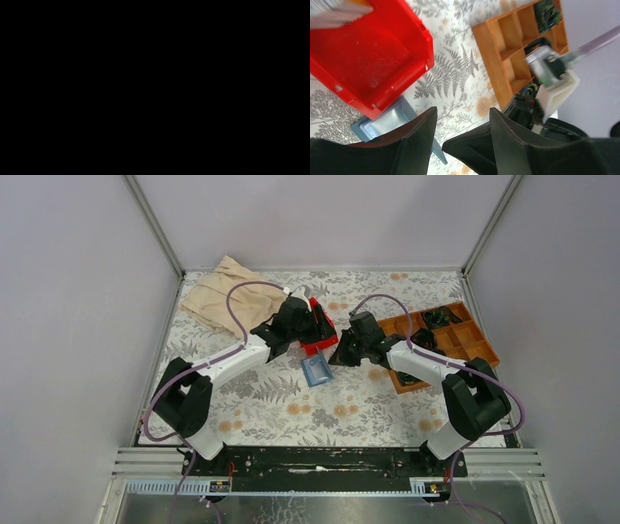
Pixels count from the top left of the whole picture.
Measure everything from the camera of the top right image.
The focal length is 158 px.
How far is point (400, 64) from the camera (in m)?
0.25
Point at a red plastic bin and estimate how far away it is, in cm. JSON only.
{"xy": [383, 54], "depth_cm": 23.4}
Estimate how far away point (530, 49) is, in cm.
38.5
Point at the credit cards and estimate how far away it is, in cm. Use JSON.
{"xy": [335, 12], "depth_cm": 15.6}
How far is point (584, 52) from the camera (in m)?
0.13
